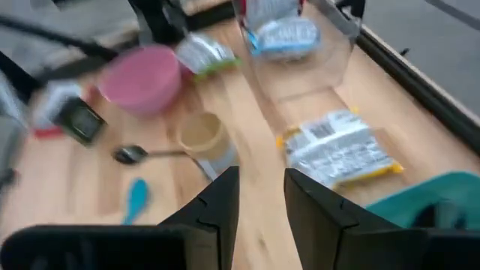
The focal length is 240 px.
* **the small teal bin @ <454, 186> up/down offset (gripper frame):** Down by 8.7 cm
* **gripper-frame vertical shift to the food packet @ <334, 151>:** Down by 7.0 cm
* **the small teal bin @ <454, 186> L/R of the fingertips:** Right
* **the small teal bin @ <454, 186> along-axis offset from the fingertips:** 13.1 cm
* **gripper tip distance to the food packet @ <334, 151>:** 22.7 cm
